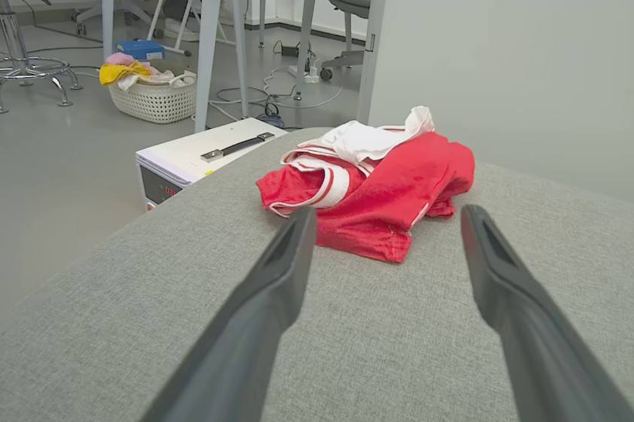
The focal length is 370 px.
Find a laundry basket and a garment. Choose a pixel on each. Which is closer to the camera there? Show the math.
Laundry basket: pixel (154, 103), depth: about 123.8 cm
Garment: pixel (371, 204), depth: about 31.1 cm
Comparison: 31.1 < 123.8
Closer to the camera: garment
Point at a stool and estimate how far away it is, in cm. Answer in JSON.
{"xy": [21, 67], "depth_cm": 131.0}
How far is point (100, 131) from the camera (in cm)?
123.7
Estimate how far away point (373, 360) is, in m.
0.231
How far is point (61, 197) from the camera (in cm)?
91.9
